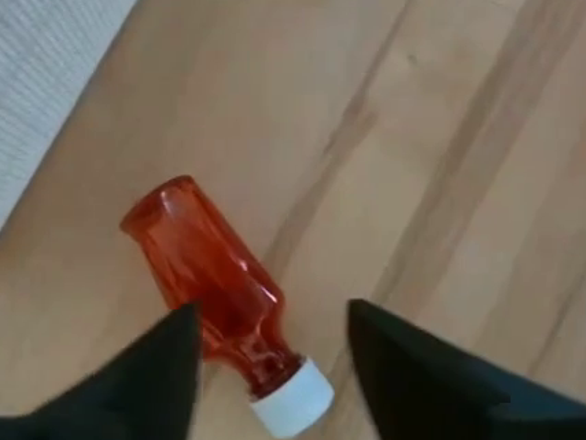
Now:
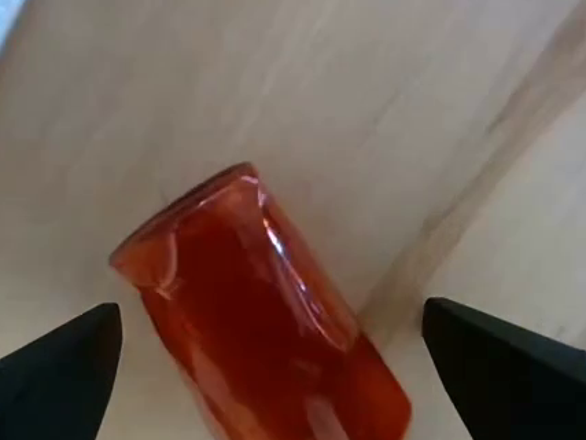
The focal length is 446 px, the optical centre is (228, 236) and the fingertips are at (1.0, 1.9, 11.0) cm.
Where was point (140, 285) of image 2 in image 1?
[137, 238]
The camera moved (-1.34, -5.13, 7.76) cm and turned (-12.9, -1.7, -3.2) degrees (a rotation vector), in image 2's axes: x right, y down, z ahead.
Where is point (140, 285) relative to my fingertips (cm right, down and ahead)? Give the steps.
Same point in image 1: (137, 238)
Lens distortion: small
Corrected for the turn = (137, 238) rotated by (12.9, 1.7, 3.2) degrees = (151, 131)
Shift in y = 131 - 285 = -154 px
Pixels from centre = 131 - 236 = -105 px
Depth = (focal length * move down - pixels from centre * move ahead) / shift = (446 * (-5.13) - (-105) * 7.76) / (-154) = (-2287.98 - (-814.8)) / (-154) = -1473.18 / (-154) = 9.6 cm
Right of the camera = (x - centre x) * depth / focal length = (140 - 228) * 9.6 / 446 = -1.9 cm
Down from the camera = (y - centre y) * depth / focal length = (285 - 236) * 9.6 / 446 = 1.1 cm
From the fingertips = (right, down, depth) - fingertips = (-1.9, 1.1, 9.6) - (1.0, 1.9, 11.0) = (-2.9, -0.8, -1.4) cm
If I closed now, would that point be between the fingertips? maybe
